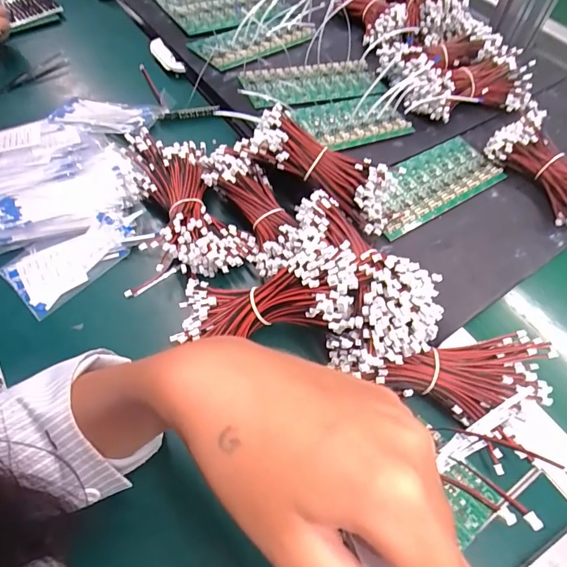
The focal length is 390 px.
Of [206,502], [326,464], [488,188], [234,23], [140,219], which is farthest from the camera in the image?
[234,23]

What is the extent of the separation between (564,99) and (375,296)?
0.50 m

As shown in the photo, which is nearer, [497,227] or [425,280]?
[425,280]

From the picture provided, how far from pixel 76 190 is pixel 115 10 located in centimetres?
41.1

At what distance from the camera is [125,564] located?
11.20 inches

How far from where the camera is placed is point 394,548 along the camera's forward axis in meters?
0.10

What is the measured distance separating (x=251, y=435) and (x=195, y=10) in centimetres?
70.9

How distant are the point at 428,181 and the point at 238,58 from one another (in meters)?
0.32

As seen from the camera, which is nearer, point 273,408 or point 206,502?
point 273,408

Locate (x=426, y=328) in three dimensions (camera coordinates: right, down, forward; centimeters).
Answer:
(11.9, 3.7, 32.6)

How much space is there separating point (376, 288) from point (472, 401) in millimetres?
122

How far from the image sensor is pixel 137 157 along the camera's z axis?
42.5cm

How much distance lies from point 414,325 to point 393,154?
0.26 m

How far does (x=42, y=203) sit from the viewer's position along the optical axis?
0.43 meters

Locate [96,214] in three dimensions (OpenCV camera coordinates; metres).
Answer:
(-0.202, -0.075, 0.425)

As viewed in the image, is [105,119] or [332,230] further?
[105,119]

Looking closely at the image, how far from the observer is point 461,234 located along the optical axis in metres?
0.44

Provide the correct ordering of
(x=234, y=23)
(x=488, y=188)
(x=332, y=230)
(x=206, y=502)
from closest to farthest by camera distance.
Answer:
(x=206, y=502) → (x=332, y=230) → (x=488, y=188) → (x=234, y=23)

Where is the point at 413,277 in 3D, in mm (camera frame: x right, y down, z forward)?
(106, -5, 319)

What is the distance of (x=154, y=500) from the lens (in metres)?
0.30

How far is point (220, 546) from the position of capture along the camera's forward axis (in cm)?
29.6

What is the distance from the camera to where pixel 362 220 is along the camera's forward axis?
0.41 m

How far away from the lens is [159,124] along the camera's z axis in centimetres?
52.1
